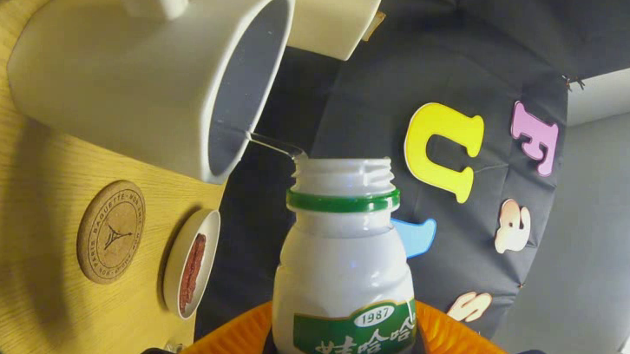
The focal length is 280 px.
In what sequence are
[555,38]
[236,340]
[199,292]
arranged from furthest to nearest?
[555,38] > [199,292] > [236,340]

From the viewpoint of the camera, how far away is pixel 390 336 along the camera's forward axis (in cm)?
8.2

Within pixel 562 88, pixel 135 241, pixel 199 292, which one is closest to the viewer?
pixel 135 241

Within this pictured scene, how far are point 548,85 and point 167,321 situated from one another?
5.749 feet

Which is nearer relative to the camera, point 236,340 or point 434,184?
point 236,340

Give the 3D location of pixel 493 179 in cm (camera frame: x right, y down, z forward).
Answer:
(65.8, 0.3, 91.0)

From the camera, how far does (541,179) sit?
3.196ft

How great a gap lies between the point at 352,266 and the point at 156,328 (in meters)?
0.39

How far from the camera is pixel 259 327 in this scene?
0.347ft

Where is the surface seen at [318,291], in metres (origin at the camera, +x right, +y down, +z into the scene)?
(0.000, 0.042, 0.085)

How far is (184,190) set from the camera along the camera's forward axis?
0.34 meters

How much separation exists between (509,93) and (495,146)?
0.31m

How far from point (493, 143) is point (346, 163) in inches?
41.84

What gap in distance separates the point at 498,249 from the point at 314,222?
3.660ft

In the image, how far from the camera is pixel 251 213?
753mm

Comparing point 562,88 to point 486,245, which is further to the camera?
point 562,88

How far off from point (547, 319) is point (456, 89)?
1.65m

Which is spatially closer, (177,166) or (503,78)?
(177,166)

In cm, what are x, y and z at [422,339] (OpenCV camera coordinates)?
(4.0, 7.3, 8.8)

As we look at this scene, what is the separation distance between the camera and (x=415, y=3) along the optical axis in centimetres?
82.6

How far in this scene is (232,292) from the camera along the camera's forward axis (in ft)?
2.44

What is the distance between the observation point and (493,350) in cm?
7.0

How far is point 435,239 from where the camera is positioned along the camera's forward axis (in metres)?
0.85
